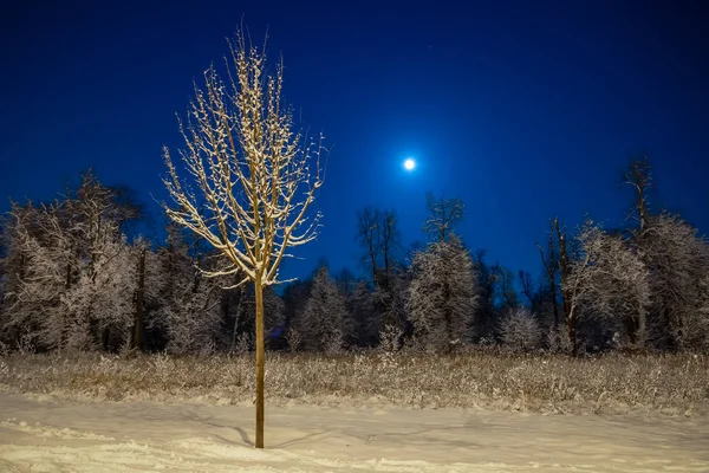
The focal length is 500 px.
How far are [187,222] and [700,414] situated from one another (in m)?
11.1

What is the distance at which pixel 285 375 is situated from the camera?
14.6 metres

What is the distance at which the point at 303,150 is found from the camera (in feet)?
25.9

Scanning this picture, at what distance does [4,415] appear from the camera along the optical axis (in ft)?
32.7

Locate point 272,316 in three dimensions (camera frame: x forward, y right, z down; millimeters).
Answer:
(45031, -7355, 7143)

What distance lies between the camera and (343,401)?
12.5 metres

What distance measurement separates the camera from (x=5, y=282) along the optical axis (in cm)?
3092

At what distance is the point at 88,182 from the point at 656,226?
104 feet

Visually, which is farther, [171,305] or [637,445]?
[171,305]

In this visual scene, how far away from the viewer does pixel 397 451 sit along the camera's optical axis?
7.39 m

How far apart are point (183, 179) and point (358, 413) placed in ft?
21.6

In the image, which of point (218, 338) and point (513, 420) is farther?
point (218, 338)

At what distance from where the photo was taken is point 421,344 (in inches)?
1252

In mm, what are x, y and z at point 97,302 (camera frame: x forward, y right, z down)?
(25000, -12778, 3261)

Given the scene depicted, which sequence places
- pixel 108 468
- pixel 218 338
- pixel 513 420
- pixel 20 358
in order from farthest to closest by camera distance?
pixel 218 338
pixel 20 358
pixel 513 420
pixel 108 468

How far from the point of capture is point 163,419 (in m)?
10.1

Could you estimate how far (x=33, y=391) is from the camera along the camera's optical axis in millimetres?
13359

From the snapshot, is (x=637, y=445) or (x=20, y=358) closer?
(x=637, y=445)

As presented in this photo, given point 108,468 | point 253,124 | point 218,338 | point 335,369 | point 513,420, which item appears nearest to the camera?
point 108,468

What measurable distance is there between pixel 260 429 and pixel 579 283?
25.0 m

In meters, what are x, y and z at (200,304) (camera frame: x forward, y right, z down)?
(31.19, -9.56, 4.21)

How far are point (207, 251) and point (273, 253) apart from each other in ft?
91.6

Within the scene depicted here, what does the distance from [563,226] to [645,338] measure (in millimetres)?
7597
